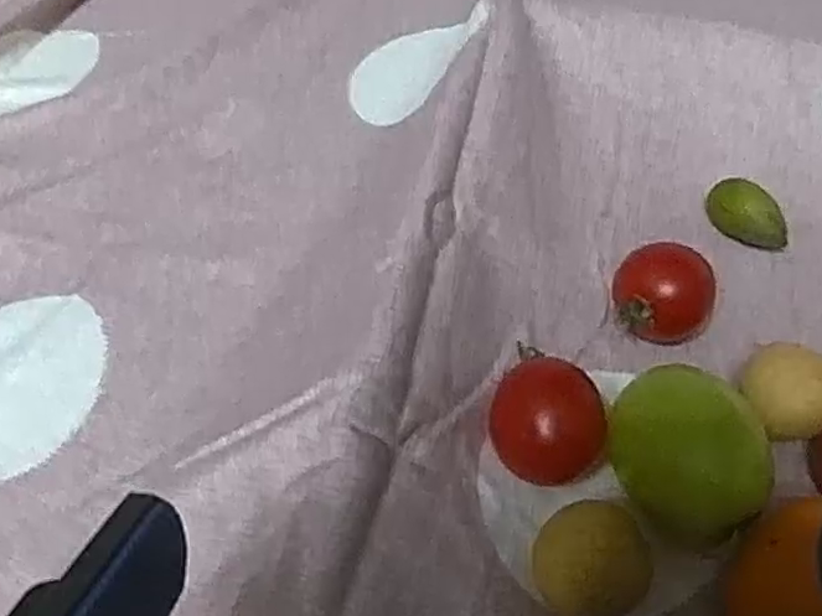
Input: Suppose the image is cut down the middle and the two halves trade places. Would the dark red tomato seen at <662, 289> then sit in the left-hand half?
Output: Yes
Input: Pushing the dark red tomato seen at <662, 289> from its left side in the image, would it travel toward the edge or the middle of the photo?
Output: The edge
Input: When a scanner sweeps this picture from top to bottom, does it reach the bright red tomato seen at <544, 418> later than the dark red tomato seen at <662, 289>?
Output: Yes
